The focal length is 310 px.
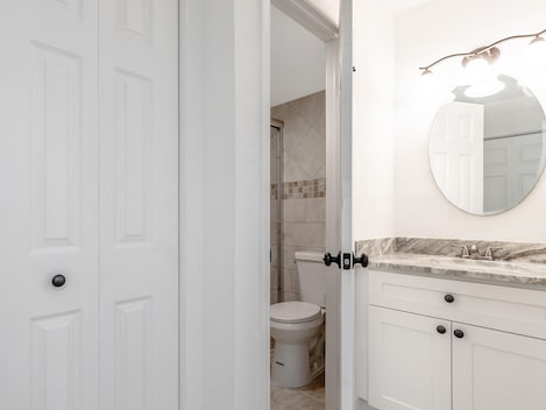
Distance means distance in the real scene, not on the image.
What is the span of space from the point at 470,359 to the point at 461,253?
0.68 metres

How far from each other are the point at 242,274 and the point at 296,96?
244 centimetres

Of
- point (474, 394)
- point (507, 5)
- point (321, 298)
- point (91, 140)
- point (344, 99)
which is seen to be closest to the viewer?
point (91, 140)

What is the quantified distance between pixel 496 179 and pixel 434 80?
73cm

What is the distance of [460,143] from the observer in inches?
82.0

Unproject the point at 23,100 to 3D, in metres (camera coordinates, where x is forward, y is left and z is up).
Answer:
(0.80, 0.69, 0.29)

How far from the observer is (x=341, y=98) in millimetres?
1163

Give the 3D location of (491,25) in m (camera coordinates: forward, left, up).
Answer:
(1.99, -1.25, 1.04)

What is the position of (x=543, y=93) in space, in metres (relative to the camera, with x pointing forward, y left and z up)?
(1.84, -1.42, 0.59)

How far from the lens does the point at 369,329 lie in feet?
5.86

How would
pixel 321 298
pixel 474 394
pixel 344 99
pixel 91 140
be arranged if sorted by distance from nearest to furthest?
pixel 91 140, pixel 344 99, pixel 474 394, pixel 321 298

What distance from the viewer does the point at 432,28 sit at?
2.19 meters

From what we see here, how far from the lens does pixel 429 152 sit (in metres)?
2.15

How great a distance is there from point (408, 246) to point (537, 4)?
1.48 m

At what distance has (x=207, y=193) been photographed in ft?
4.01

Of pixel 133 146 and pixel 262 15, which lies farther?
pixel 262 15

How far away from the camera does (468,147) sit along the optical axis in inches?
81.2

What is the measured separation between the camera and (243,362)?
3.72 ft

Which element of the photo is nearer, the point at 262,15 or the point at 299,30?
the point at 262,15

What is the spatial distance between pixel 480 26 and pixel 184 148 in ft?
6.44

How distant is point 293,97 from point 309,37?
97 centimetres

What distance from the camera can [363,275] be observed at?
6.03 ft

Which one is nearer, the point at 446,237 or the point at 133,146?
the point at 133,146
